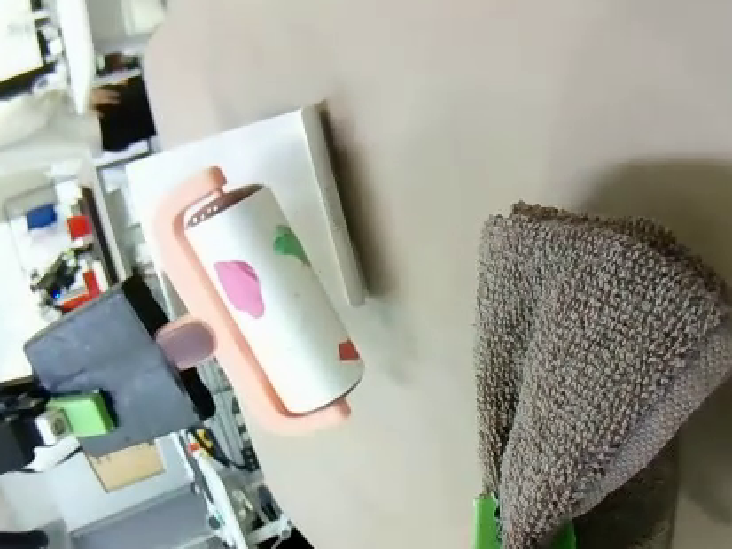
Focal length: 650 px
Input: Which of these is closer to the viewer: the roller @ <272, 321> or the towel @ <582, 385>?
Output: towel
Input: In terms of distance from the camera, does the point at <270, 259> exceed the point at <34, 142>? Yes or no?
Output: No
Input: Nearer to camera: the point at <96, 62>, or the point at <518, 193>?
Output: point at <518, 193>
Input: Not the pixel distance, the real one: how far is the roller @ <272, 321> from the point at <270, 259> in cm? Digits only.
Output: 3
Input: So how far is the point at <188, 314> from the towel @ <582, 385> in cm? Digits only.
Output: 22
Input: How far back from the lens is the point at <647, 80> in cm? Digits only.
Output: 15
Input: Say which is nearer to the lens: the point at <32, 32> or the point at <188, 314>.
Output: point at <188, 314>
